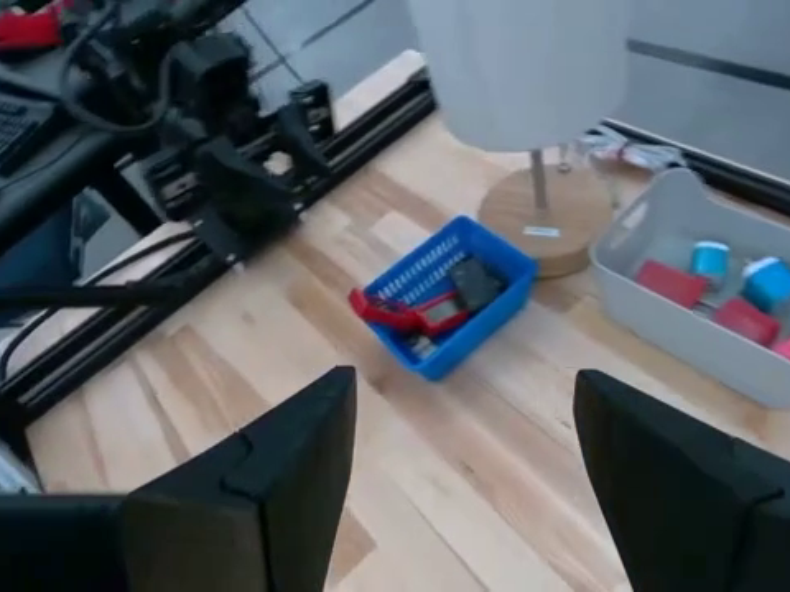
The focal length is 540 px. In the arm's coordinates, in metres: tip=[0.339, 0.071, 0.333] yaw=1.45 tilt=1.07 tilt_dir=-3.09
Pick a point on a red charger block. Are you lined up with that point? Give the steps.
Red charger block: pixel (670, 282)
Spot straight below the gripper: below the picture
Gap right in the picture: about 0.128 m
Gap up in the picture: about 0.257 m
Picture right, in the arm's axes = (cos(yaw), sin(yaw)) = (cos(1.45), sin(1.45)) = (0.121, 0.993)
Picture up, in the arm's axes = (-sin(yaw), cos(yaw)) = (-0.993, 0.121)
Move = gap right * picture right + gap up * picture up = 0.128 * (0.121, 0.993) + 0.257 * (-0.993, 0.121) = (-0.240, 0.158) m
Target = tip + move = (0.339, 0.071) + (-0.240, 0.158) = (0.099, 0.229) m
Length of the move = sqrt((-0.240)^2 + 0.158^2) = 0.287 m
Lined up (within 0.02 m)? 0.287 >= 0.02, so no
